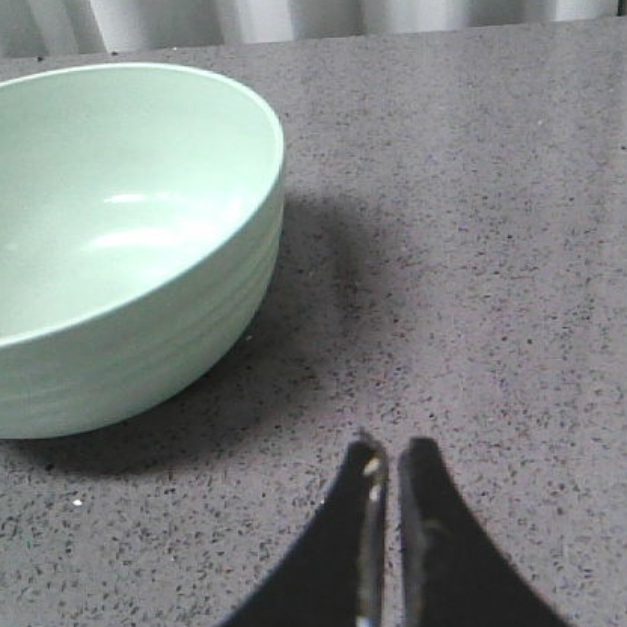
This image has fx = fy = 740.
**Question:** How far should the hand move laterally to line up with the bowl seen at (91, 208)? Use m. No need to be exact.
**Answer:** 0.15 to the left

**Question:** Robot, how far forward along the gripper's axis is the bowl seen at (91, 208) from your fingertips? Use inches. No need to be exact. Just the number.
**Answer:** 11

